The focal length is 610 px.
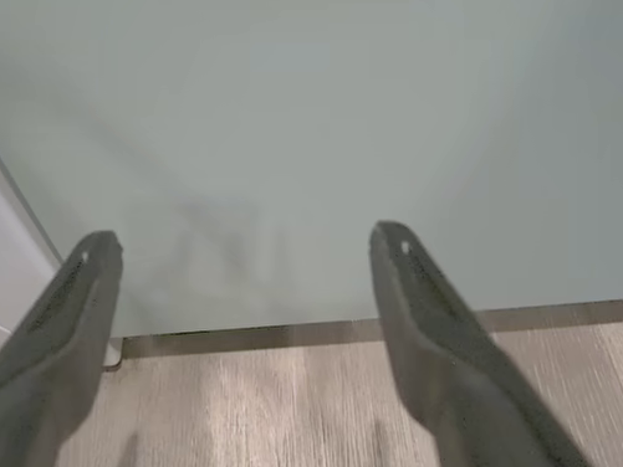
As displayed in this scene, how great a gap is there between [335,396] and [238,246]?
19.5 centimetres

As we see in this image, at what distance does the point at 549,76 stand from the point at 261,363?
0.33 metres

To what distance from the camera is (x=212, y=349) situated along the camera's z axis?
50.5 centimetres

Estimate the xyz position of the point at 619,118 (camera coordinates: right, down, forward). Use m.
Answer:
(0.139, -0.053, 0.286)

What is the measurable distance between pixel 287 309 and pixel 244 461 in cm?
12.9

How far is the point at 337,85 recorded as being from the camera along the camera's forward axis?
24.8 centimetres

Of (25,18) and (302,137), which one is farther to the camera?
(302,137)

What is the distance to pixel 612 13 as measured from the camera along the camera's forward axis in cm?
23.4

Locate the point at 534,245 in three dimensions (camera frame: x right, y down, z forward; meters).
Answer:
(0.129, 0.006, 0.374)

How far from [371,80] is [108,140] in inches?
4.57

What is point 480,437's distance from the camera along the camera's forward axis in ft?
0.24

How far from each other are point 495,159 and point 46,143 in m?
0.21

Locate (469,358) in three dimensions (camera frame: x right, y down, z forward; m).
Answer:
(0.019, 0.015, 0.079)

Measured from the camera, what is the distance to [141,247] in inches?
13.03

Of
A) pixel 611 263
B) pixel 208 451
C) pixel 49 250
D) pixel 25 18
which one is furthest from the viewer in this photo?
pixel 208 451

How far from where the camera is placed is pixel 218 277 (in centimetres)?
36.5

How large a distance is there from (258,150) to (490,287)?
0.21 meters

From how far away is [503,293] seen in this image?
42.0 cm

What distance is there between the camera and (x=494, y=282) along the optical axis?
1.333ft

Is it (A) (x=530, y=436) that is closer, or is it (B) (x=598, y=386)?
(A) (x=530, y=436)

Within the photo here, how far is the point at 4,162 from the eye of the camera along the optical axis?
26.2 cm

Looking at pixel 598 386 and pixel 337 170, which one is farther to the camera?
pixel 598 386

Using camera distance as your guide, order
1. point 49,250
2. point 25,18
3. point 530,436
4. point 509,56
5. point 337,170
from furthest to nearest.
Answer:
point 49,250
point 337,170
point 509,56
point 25,18
point 530,436
